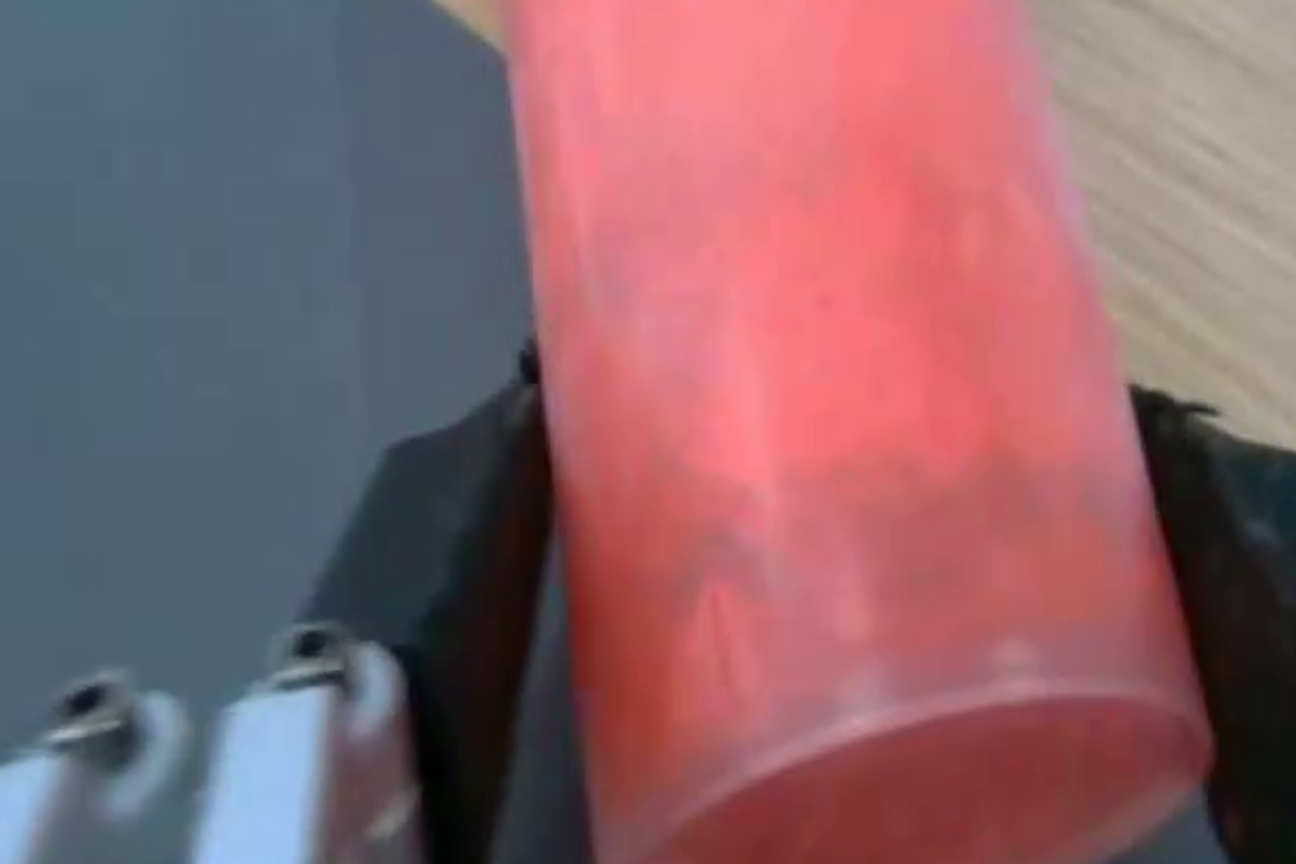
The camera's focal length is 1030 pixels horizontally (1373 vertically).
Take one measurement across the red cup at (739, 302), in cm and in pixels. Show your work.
True size: about 6.3 cm
Edge pixels: (535, 330), (1086, 256)
Size in pixels = sqrt((1086 - 535)^2 + (330 - 256)^2) = 556 px
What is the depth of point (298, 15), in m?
0.190
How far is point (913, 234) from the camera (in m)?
0.104
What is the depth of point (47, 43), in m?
0.173
